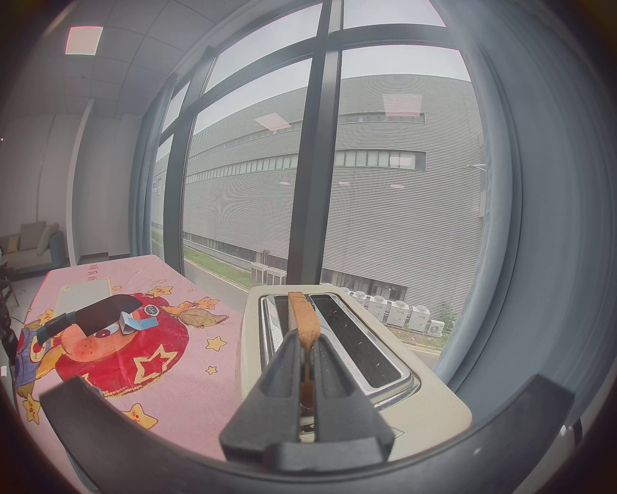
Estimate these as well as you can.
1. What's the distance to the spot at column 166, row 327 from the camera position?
28 cm
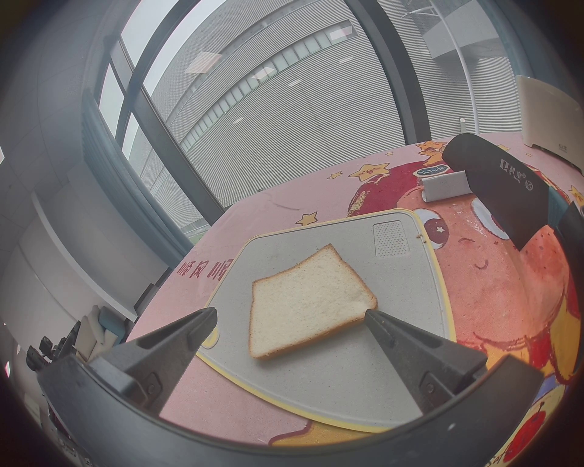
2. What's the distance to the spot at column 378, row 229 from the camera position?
16 cm
